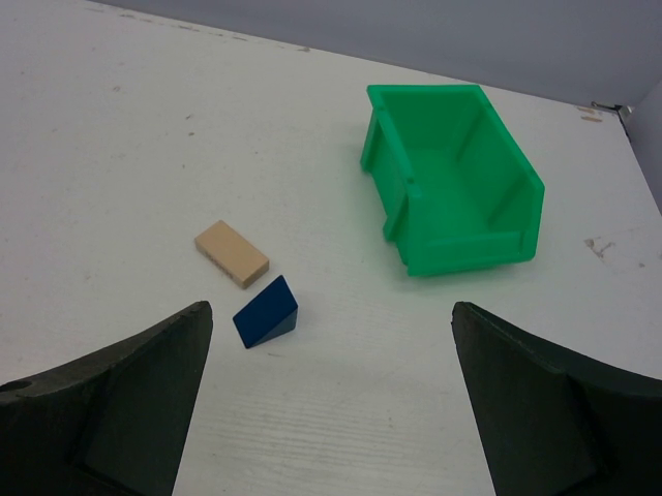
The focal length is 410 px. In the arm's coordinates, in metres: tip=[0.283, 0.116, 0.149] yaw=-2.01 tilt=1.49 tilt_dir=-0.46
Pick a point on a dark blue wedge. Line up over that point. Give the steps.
Dark blue wedge: at (266, 314)
Where the gripper would land: (304, 413)
Gap right in the picture: about -0.032 m
Gap up in the picture: about 0.062 m
Picture right, in the arm's axes = (cos(yaw), sin(yaw)) = (cos(-2.01), sin(-2.01)) = (-0.425, -0.905)
Picture up, in the arm's axes = (-sin(yaw), cos(yaw)) = (0.905, -0.425)
Move = gap right * picture right + gap up * picture up = -0.032 * (-0.425, -0.905) + 0.062 * (0.905, -0.425) = (0.070, 0.003) m
Goal = tip + move = (0.283, 0.116) + (0.070, 0.003) = (0.353, 0.119) m
Distance to move = sqrt(0.070^2 + 0.003^2) = 0.070 m
Lined up before the move (within 0.02 m)? 0.070 >= 0.02, so no
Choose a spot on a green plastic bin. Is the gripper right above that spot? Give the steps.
Green plastic bin: at (455, 196)
Where the gripper would land: (304, 413)
Gap right in the picture: about 0.147 m
Gap up in the picture: about 0.219 m
Picture right, in the arm's axes = (cos(yaw), sin(yaw)) = (cos(-2.01), sin(-2.01)) = (-0.425, -0.905)
Picture up, in the arm's axes = (-sin(yaw), cos(yaw)) = (0.905, -0.425)
Move = gap right * picture right + gap up * picture up = 0.147 * (-0.425, -0.905) + 0.219 * (0.905, -0.425) = (0.136, -0.226) m
Goal = tip + move = (0.283, 0.116) + (0.136, -0.226) = (0.419, -0.110) m
Distance to move = sqrt(0.136^2 + (-0.226)^2) = 0.264 m
Lined up (within 0.02 m)? 0.264 >= 0.02, so no
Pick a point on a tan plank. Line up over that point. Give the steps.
Tan plank: at (232, 253)
Where the gripper would land: (304, 413)
Gap right in the picture: about -0.065 m
Gap up in the picture: about 0.117 m
Picture right, in the arm's axes = (cos(yaw), sin(yaw)) = (cos(-2.01), sin(-2.01)) = (-0.425, -0.905)
Picture up, in the arm's axes = (-sin(yaw), cos(yaw)) = (0.905, -0.425)
Move = gap right * picture right + gap up * picture up = -0.065 * (-0.425, -0.905) + 0.117 * (0.905, -0.425) = (0.134, 0.009) m
Goal = tip + move = (0.283, 0.116) + (0.134, 0.009) = (0.417, 0.125) m
Distance to move = sqrt(0.134^2 + 0.009^2) = 0.134 m
Lined up before the move (within 0.02 m)? 0.134 >= 0.02, so no
